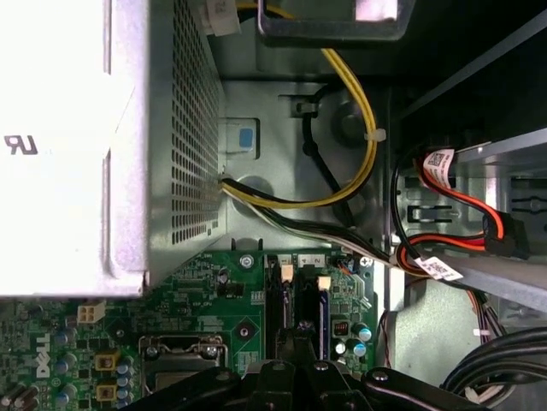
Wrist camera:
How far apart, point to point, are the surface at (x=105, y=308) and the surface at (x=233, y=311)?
77 mm.

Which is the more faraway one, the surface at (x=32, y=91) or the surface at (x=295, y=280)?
The surface at (x=295, y=280).

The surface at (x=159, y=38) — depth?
73 mm.

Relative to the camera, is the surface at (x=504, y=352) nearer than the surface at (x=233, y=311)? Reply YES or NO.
YES.

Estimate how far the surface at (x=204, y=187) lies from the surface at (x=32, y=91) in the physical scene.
75 mm.

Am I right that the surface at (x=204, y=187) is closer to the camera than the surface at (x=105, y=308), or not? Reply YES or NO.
YES.

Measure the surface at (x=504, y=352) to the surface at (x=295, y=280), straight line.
109 mm.

